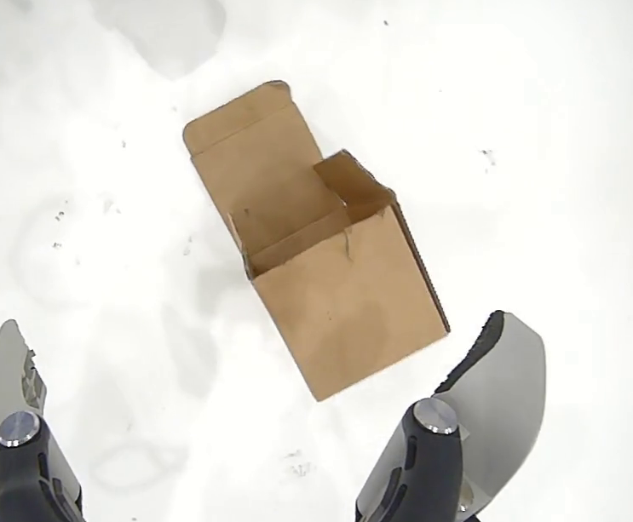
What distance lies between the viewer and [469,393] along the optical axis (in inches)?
3.45

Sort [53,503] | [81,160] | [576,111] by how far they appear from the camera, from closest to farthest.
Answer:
[53,503], [81,160], [576,111]

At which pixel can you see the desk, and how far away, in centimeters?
(486,71), 31.2 centimeters

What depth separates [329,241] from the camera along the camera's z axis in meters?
0.219

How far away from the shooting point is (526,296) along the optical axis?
0.335 m

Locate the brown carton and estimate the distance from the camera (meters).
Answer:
[354,304], 0.224 meters

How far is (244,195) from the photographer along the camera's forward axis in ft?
0.928

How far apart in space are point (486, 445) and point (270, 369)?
234mm

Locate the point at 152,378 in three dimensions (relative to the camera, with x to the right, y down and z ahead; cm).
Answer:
(-12.3, 8.7, 28.1)

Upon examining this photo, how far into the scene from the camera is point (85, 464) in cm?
27.4

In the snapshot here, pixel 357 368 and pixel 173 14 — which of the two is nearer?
pixel 357 368

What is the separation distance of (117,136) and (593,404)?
0.423 m

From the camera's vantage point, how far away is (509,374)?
0.299 feet

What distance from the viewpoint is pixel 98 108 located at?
260mm

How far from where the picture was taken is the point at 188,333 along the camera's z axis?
0.285m

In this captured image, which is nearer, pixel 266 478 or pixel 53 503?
pixel 53 503

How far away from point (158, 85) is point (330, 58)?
0.384ft

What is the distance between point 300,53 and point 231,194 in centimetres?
10.5

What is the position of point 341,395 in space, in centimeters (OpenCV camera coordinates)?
(1.5, 10.4, 31.2)
